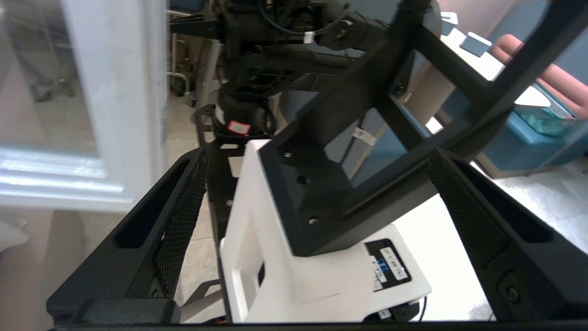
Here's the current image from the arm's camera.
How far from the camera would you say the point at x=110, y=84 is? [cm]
It's roughly 24.9 cm from the lens.
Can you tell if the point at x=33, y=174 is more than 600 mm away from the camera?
no
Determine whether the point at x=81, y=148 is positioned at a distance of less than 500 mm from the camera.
yes
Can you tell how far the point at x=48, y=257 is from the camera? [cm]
The depth is 79.7 cm.
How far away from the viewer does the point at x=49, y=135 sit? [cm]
32.2 cm or so.
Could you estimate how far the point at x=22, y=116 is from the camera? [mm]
Maybe 302 mm.
